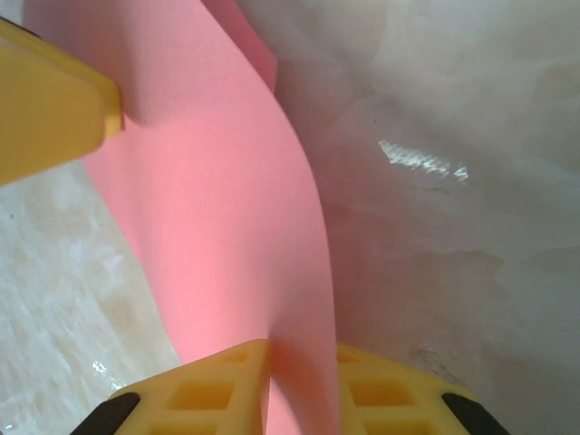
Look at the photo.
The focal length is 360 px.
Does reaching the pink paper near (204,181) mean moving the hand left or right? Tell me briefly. The answer is left.
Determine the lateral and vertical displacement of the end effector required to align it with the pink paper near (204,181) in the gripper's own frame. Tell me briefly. Move 1.0 inches to the left and 1.5 inches up.
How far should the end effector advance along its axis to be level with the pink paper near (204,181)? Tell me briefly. The pink paper near (204,181): 1.2 inches.
